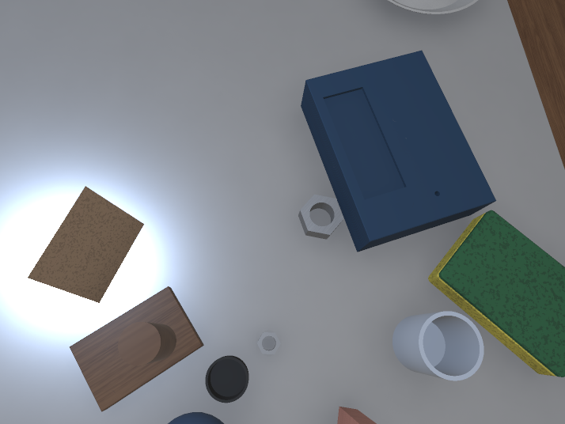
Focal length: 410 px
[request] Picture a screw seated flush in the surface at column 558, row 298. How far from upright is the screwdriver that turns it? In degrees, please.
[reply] 0
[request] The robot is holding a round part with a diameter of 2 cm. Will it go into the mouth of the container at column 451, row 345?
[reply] yes
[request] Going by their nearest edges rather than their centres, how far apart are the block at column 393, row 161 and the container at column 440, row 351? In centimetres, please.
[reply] 6
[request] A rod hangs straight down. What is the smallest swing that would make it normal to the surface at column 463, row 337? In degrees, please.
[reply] 90
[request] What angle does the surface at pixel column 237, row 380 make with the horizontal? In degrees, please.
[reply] 0
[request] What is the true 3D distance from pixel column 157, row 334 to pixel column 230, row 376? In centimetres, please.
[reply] 8
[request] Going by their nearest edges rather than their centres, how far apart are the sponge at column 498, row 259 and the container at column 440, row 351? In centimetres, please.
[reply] 2
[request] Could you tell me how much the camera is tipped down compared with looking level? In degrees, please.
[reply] 73
